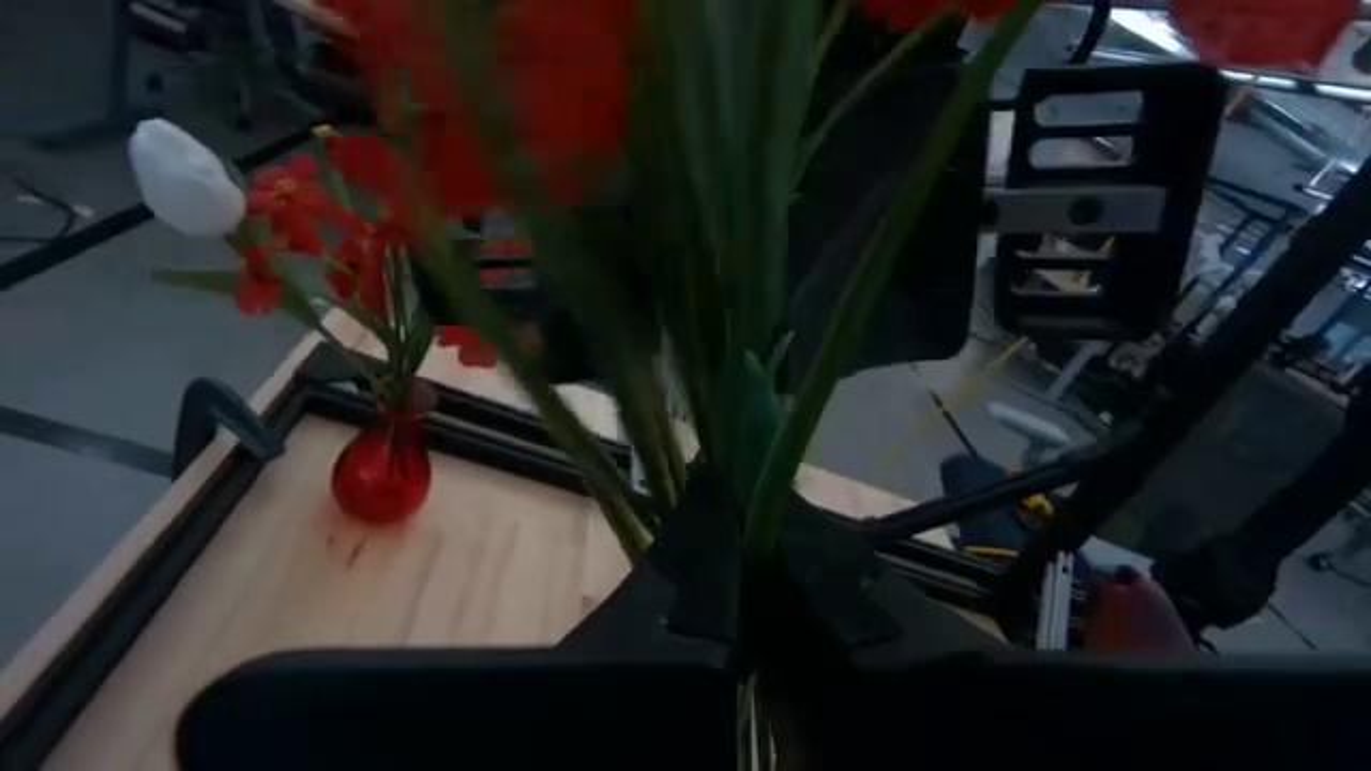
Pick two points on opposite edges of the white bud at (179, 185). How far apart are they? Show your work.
Real size ≈ 3.4 cm
Edges: (157, 214), (209, 149)
Apparent size = sqrt((209 - 157)^2 + (214 - 149)^2) = 83 px
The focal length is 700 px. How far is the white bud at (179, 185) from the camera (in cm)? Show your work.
Distance from the camera = focal length * real size / apparent size = 700 * 3.4 / 83 = 28.7 cm
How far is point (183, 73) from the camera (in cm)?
334.4
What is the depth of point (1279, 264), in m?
0.591
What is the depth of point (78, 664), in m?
0.346
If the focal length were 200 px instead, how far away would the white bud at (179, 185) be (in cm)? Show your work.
Distance from the camera = focal length * real size / apparent size = 200 * 3.4 / 83 = 8.2 cm
